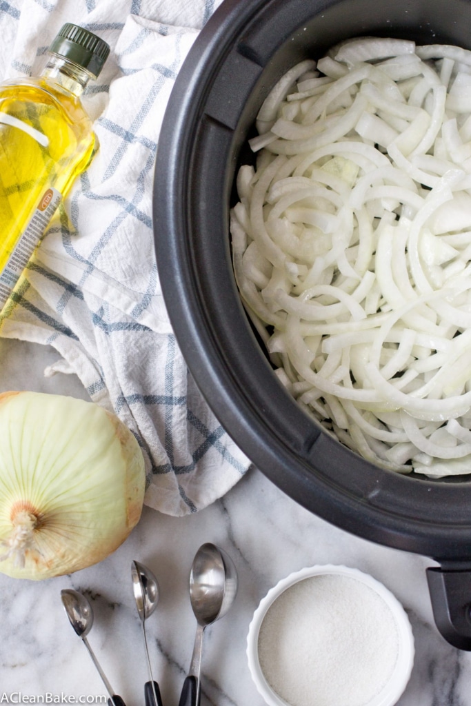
Determine whether the spot at (x=363, y=34) is positioned at a distance of less than 100 centimetres from the camera. (yes/no) Answer: yes
Any idea how far the spot at (x=241, y=354) is from the green bottle cap at (x=81, y=48)? (Unit: cm) A rough figure will do. Spell it out. Answer: twenty-one centimetres
What is the distance between the camera and the green bottle cap at (x=81, y=48)? (Unit: cm) A rough figure will do. Spell it out. Answer: fifty-eight centimetres
From where this photo was taken, how far away is the spot at (x=241, y=354)? (Unit: cm) A rough figure will do. Spell it out. Answer: fifty-one centimetres
From the spot at (x=409, y=276), how far is the spot at (x=241, y=251)? (Unit: cm) A rough figure will do. Spell it out. Answer: ten centimetres
how far away is the spot at (x=241, y=251) from the camera in this shot
(Unit: cm) A rough figure will do. Spell it out. Answer: fifty-five centimetres
The spot at (x=409, y=276) is how far from the camera? (Unit: cm) A rough figure will do. Spell it out. Answer: fifty-eight centimetres
